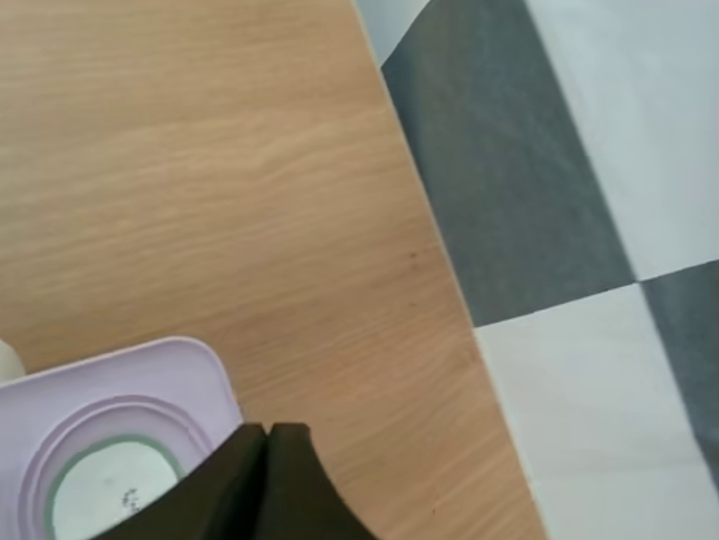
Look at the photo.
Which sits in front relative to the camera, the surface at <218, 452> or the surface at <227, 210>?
The surface at <218, 452>.
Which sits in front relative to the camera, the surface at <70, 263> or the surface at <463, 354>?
The surface at <70, 263>.
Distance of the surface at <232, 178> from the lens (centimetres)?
Approximately 25cm.
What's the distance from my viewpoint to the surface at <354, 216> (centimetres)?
Approximately 28cm.
